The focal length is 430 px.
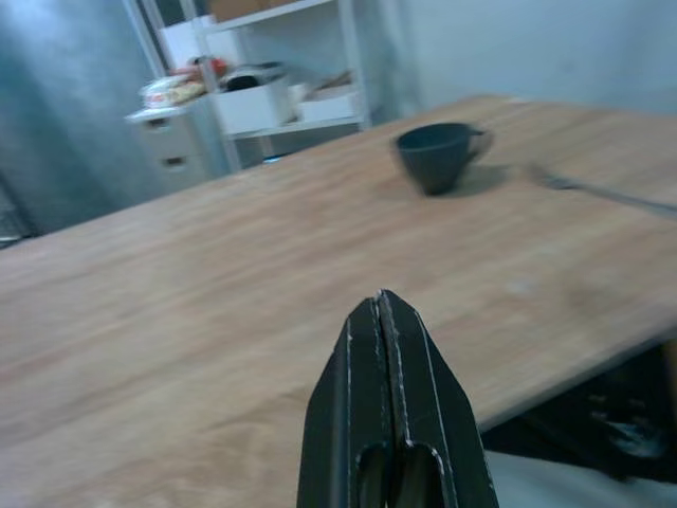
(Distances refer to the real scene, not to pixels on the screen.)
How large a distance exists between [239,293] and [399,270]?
0.503 feet

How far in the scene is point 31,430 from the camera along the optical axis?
0.309 m

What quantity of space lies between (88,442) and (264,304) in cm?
16.3

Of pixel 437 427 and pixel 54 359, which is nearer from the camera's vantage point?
pixel 437 427

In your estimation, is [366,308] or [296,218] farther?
[296,218]

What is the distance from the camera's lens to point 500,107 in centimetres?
76.7

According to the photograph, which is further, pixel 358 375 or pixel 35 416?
pixel 35 416

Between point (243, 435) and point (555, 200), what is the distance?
34.9 centimetres

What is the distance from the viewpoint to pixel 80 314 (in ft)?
1.471

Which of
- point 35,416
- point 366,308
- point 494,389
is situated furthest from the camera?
point 35,416

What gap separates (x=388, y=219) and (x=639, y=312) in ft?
0.831

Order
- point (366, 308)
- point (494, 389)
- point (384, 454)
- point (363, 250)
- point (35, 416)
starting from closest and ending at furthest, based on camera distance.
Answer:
point (384, 454) < point (366, 308) < point (494, 389) < point (35, 416) < point (363, 250)

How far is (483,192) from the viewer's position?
0.471 meters

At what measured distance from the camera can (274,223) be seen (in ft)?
1.754

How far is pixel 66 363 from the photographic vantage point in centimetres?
37.5

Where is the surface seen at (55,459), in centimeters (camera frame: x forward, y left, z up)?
(27.7, 18.6, -13.7)

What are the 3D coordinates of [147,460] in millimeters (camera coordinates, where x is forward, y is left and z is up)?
(262, 120, -130)

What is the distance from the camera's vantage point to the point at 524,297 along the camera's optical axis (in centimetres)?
30.7

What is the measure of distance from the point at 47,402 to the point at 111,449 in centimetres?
10.0

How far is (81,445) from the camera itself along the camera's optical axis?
11.19 inches

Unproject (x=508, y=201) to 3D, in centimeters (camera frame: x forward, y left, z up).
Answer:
(43.8, -16.9, 4.9)

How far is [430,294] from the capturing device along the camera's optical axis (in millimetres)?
336

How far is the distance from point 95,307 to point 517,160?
510mm
